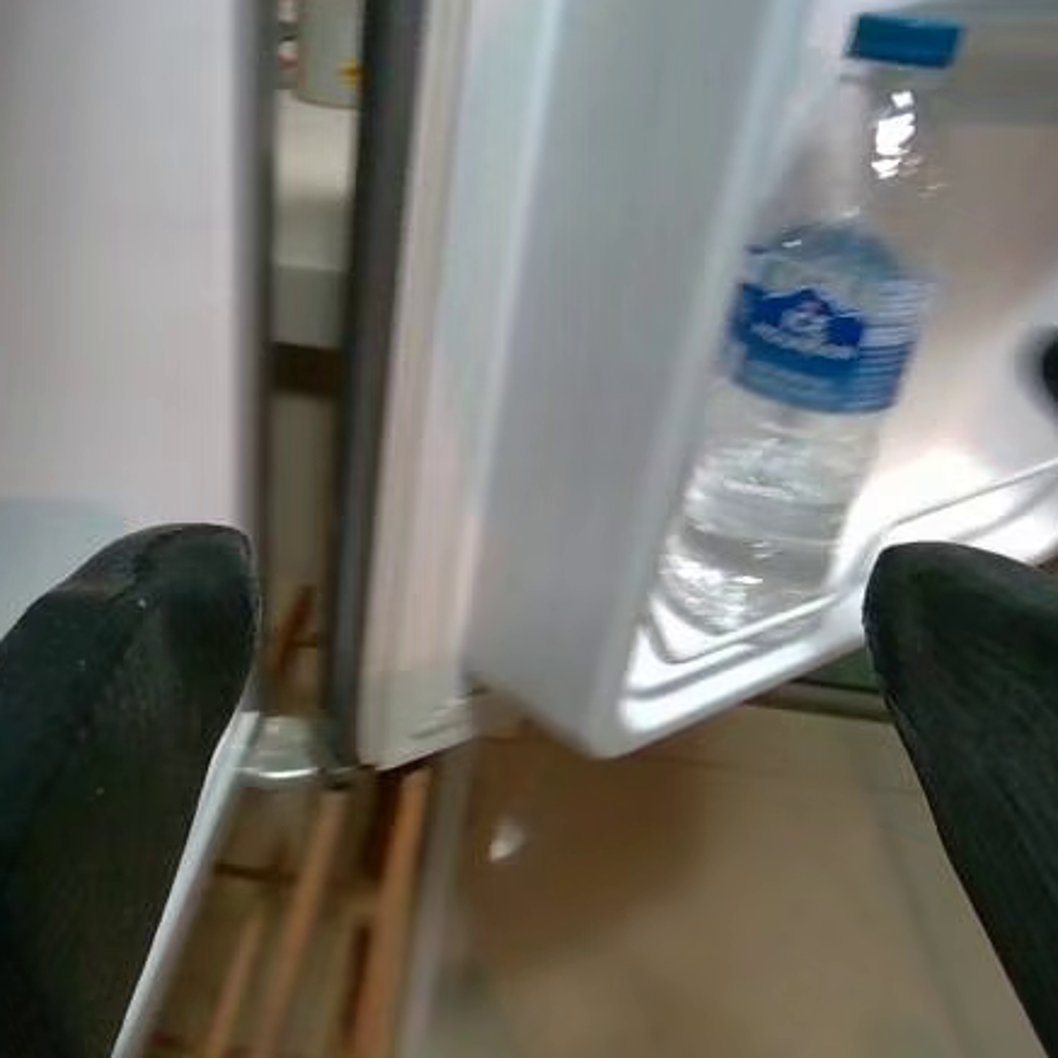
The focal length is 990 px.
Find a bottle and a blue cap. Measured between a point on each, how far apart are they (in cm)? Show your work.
Bottle: at (824, 320), depth: about 30.1 cm
Blue cap: at (894, 39), depth: about 27.3 cm
Offset across the image: about 7.4 cm
Depth offset = 30.1 - 27.3 = 2.8 cm
Straight-line distance = sqrt(offset across the image^2 + depth offset^2) = sqrt(7.4^2 + 2.8^2) = 7.9 cm
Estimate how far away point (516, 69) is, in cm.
24.6
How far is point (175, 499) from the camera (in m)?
0.307
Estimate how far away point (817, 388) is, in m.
0.311
